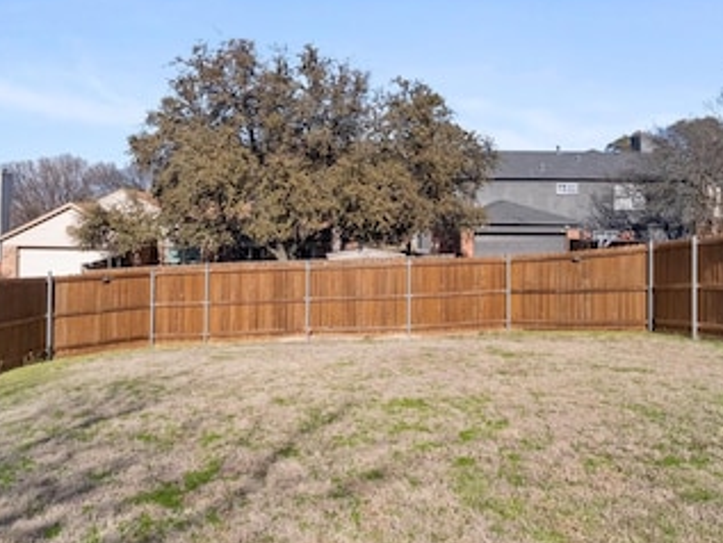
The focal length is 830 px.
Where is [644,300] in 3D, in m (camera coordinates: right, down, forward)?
(5.42, 0.53, 16.10)

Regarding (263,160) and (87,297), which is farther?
(263,160)

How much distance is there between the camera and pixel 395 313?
60.4ft

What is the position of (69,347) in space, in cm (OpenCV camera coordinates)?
(-575, 149, 1619)

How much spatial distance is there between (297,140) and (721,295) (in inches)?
650

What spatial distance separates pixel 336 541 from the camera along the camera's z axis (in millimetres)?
4457

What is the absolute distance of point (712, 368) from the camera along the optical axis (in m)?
9.71

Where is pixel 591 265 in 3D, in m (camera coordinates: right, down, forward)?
(4.63, -0.13, 16.83)

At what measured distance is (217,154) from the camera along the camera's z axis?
24973 millimetres

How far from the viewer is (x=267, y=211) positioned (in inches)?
979

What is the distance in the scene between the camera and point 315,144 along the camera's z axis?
27.0 m

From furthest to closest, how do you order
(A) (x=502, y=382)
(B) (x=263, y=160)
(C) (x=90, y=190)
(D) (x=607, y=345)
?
1. (C) (x=90, y=190)
2. (B) (x=263, y=160)
3. (D) (x=607, y=345)
4. (A) (x=502, y=382)

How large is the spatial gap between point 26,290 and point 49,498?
1021 cm

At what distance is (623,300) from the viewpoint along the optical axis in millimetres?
16406

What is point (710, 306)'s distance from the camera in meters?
13.8

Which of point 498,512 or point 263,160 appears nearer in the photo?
point 498,512

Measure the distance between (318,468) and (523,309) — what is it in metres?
13.1

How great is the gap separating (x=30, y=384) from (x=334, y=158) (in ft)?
58.4

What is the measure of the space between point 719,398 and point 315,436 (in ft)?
12.4

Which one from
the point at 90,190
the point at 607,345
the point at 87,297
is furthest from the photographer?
the point at 90,190

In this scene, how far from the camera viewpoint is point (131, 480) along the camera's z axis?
557 centimetres

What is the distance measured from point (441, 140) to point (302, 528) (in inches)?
942
